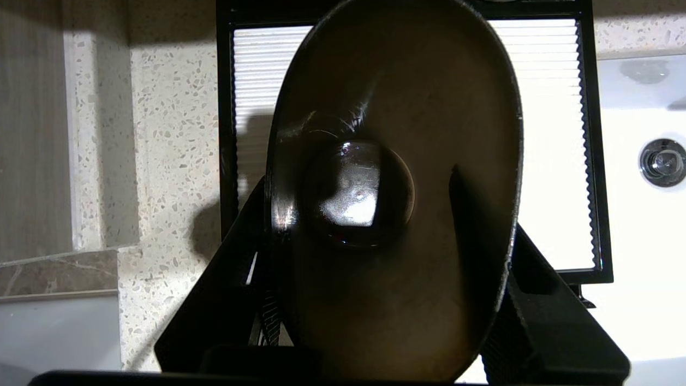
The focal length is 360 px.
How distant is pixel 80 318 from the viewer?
18.79 inches

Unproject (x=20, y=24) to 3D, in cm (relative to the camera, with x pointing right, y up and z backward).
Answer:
(-18.4, 9.6, -20.3)

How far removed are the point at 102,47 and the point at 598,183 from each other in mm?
321

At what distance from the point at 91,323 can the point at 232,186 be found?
0.439 metres

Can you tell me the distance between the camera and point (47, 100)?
21.1 cm

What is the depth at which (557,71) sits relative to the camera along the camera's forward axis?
0.645ft

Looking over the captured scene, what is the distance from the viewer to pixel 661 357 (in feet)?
1.260

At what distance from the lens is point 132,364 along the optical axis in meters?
0.251

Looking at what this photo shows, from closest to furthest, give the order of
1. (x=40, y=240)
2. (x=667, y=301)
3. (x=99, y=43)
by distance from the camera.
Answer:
(x=40, y=240) → (x=99, y=43) → (x=667, y=301)

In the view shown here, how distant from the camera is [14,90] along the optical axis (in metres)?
0.193

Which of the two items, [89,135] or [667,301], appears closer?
[89,135]

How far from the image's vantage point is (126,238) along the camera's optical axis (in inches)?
9.59

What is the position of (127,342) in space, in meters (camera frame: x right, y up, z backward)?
(-0.157, -0.108, -0.254)

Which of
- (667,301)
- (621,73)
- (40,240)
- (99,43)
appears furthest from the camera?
(667,301)

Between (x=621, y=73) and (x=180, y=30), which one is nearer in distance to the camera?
(x=180, y=30)

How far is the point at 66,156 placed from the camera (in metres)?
0.219

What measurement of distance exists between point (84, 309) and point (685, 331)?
0.747 m

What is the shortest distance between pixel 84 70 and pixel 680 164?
24.34 inches

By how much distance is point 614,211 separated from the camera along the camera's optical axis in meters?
0.425

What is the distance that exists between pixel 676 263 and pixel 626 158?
0.137m

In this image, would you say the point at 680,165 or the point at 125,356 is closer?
the point at 125,356

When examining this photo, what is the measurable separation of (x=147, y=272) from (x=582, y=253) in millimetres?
283

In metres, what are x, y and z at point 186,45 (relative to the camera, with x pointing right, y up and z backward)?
(-0.118, 0.111, -0.268)
